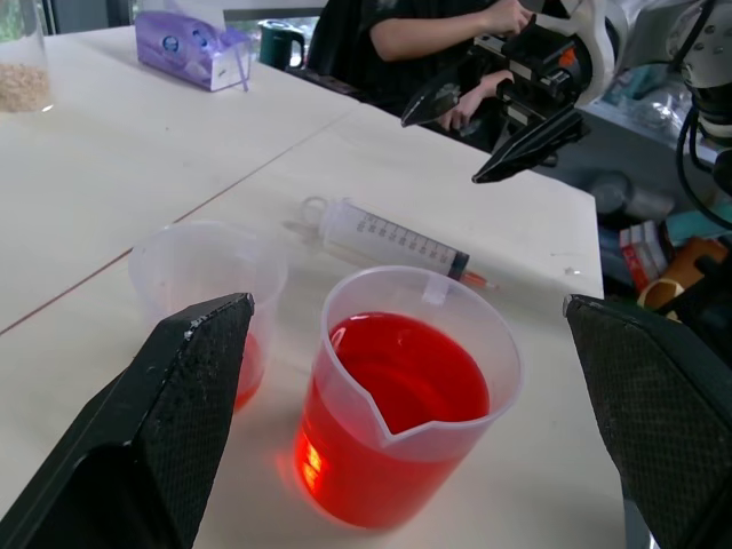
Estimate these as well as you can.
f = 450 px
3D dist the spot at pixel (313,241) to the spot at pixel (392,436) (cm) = 26
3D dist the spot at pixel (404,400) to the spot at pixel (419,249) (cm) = 18
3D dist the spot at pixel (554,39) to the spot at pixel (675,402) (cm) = 29
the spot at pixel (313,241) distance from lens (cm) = 41
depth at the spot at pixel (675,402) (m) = 0.07
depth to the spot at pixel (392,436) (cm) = 18
